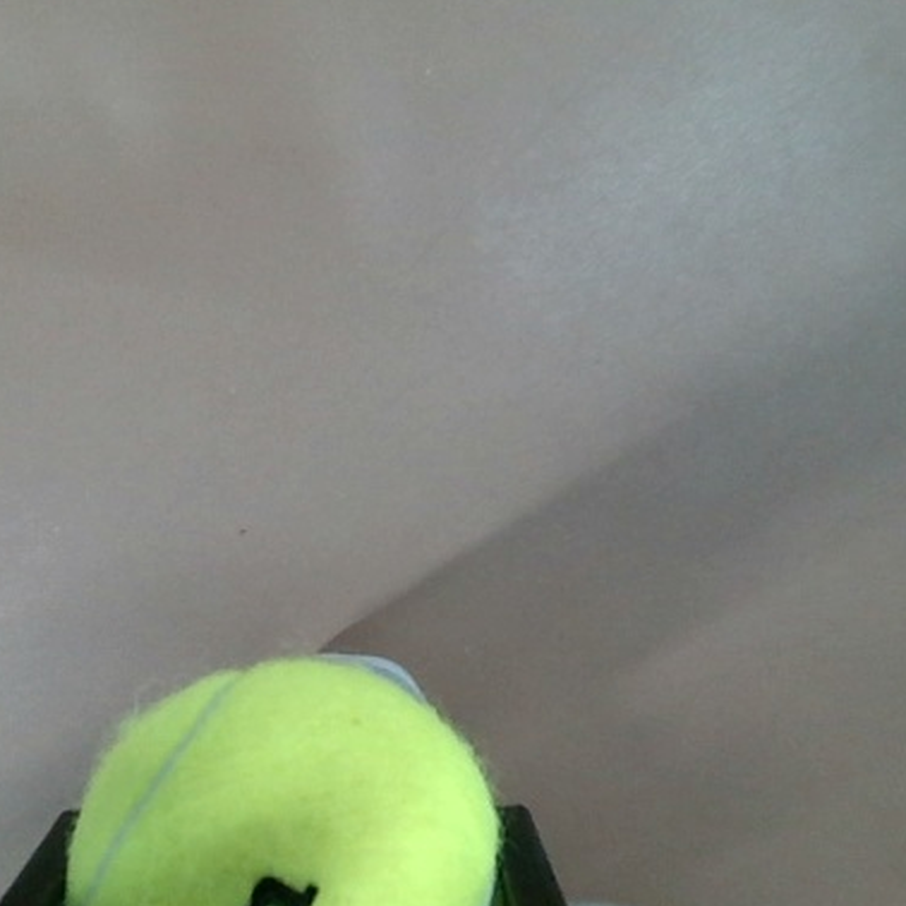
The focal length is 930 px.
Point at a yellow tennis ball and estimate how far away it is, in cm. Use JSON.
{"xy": [284, 856], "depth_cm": 11.8}
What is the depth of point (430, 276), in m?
0.379
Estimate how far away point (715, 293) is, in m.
0.372
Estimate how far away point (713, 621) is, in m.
0.383
